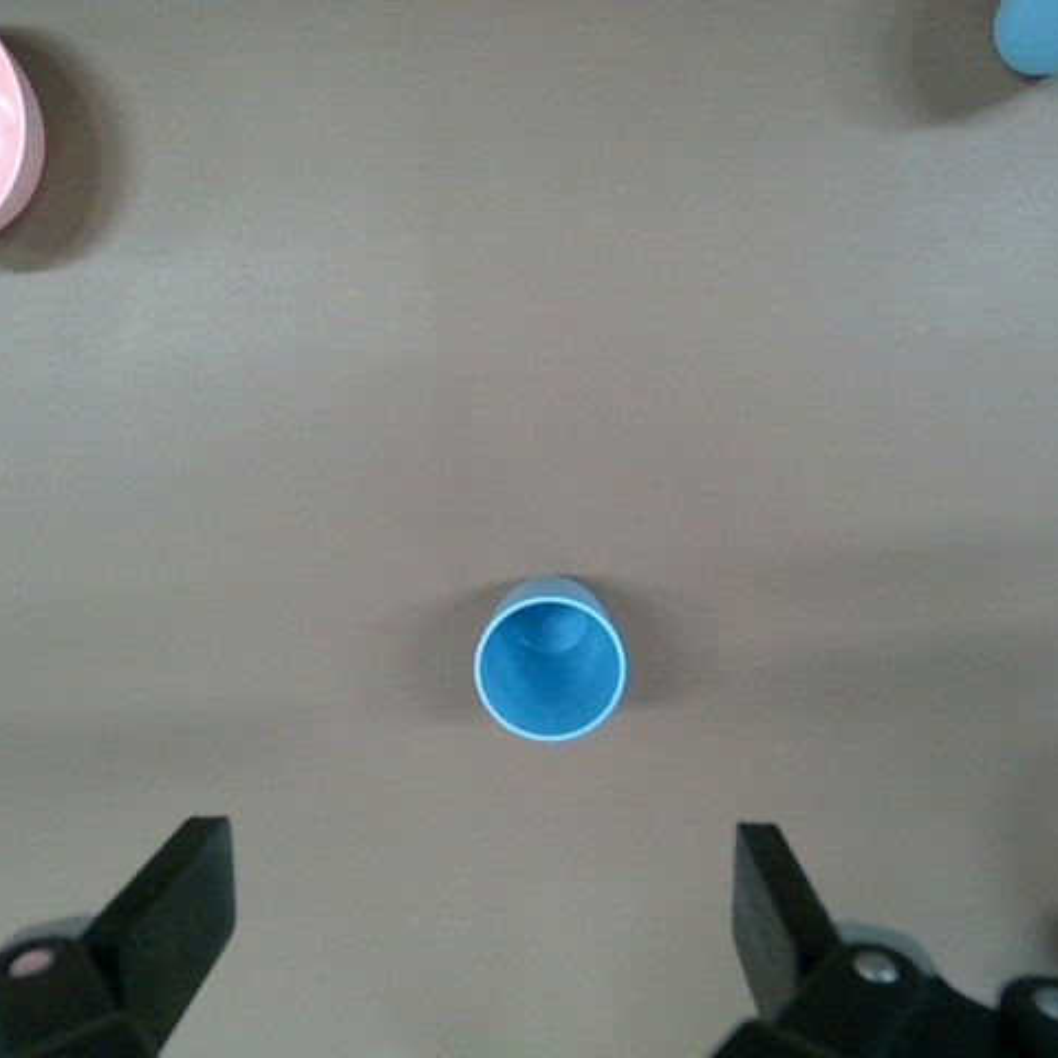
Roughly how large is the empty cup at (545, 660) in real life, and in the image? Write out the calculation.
Actual span ≈ 8.2 cm
Edges: (505, 599), (591, 729)
Apparent span = √((591 - 505)² + (729 - 599)²) = 156 px
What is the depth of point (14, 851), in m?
0.575
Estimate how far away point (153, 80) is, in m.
0.491
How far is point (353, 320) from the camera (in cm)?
51.3
